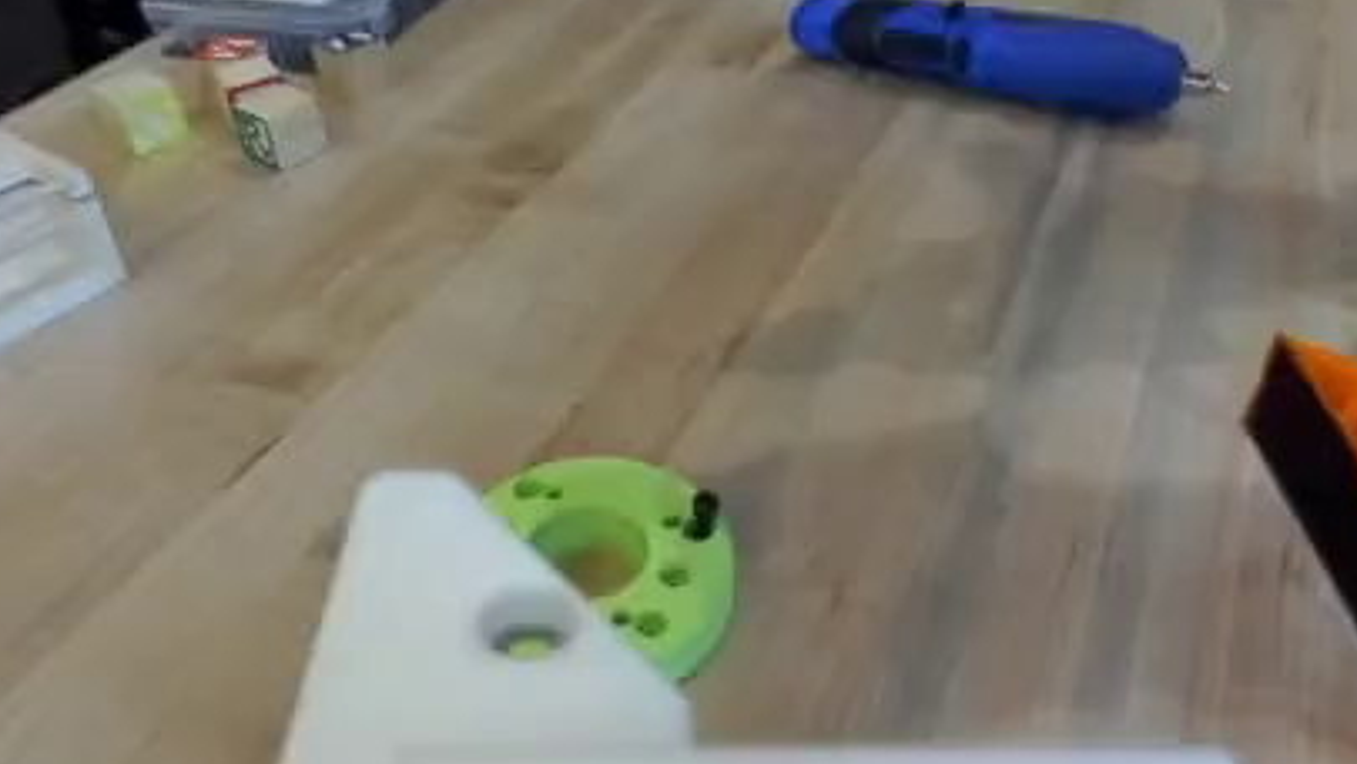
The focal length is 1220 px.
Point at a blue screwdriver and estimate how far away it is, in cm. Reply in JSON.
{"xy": [1104, 68], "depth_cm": 59.0}
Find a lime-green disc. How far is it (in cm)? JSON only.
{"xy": [611, 514], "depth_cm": 38.0}
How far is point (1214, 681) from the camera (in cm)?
34.5
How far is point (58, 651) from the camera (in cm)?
36.6
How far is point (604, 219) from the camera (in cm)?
55.4
